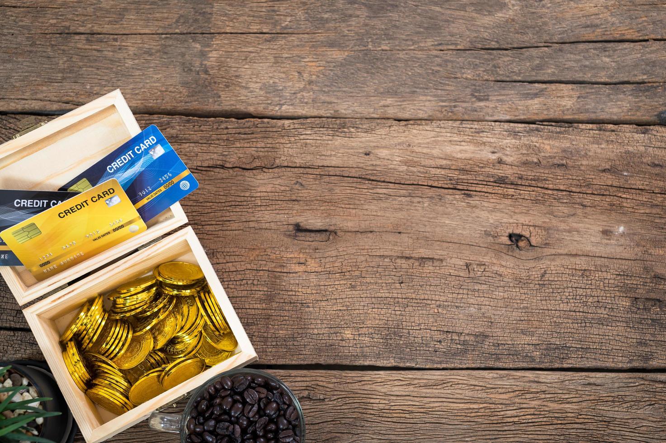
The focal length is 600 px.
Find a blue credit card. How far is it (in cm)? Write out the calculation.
Position in the image: (141, 174)
Endpoints: (63, 186), (193, 176)
Size in the image = sqrt((193 - 63)^2 + (186 - 176)^2) = 130 px
Physical size ≈ 10.3 cm
Distance from the camera = focal length * physical size / size in the image = 600 * 10.3 / 130 = 47.5 cm
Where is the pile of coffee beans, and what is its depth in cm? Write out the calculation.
Position in the image: (244, 412)
Endpoints: (190, 412), (298, 412)
Size in the image = 298 - 190 = 108 px
Physical size ≈ 8.0 cm
Distance from the camera = focal length * physical size / size in the image = 600 * 8.0 / 108 = 44.4 cm
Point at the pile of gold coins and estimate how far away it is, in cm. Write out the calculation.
Position in the image: (146, 337)
Endpoints: (72, 376), (215, 302)
Size in the image = sqrt((215 - 72)^2 + (376 - 302)^2) = 161 px
Physical size ≈ 13.1 cm
Distance from the camera = focal length * physical size / size in the image = 600 * 13.1 / 161 = 48.8 cm
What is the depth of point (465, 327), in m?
0.567
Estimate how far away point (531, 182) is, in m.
0.586
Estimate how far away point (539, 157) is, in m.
0.589
